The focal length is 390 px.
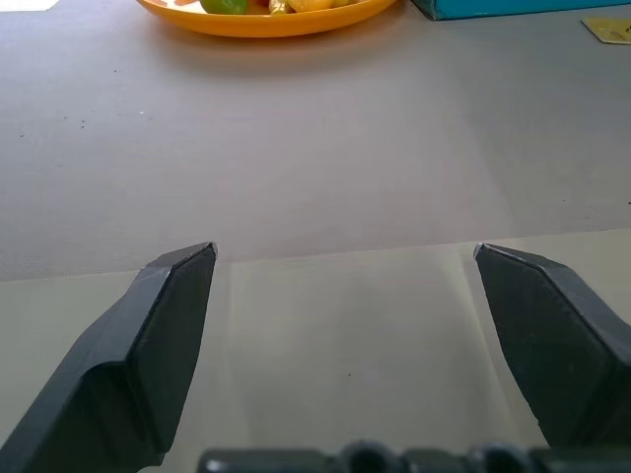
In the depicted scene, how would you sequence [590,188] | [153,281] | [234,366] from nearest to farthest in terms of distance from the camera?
1. [153,281]
2. [234,366]
3. [590,188]

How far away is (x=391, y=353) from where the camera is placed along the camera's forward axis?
104mm

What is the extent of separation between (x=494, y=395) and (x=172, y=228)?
0.377 feet

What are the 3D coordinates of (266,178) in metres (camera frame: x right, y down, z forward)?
(-0.020, -0.024, 0.158)

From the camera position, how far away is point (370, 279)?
4.75 inches

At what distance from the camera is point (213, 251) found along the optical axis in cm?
9.6

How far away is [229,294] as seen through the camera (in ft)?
0.391

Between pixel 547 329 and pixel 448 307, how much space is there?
0.041 metres

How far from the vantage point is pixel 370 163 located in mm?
162

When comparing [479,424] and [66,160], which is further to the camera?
[66,160]

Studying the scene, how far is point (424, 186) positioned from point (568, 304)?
0.290ft

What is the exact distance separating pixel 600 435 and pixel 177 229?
0.129 metres

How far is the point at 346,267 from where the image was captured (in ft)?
0.407

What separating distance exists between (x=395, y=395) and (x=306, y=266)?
0.157 feet

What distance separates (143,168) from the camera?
0.166 metres

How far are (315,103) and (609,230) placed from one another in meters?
0.136

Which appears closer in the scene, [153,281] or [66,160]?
[153,281]

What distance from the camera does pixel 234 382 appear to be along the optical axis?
3.92 inches

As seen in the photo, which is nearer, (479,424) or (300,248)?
(479,424)

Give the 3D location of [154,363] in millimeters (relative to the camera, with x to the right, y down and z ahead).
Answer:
(-27, 21, 65)

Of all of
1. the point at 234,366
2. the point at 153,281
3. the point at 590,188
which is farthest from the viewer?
the point at 590,188

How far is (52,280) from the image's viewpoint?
12.6 centimetres

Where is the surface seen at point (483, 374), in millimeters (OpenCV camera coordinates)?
(43, 35, 98)
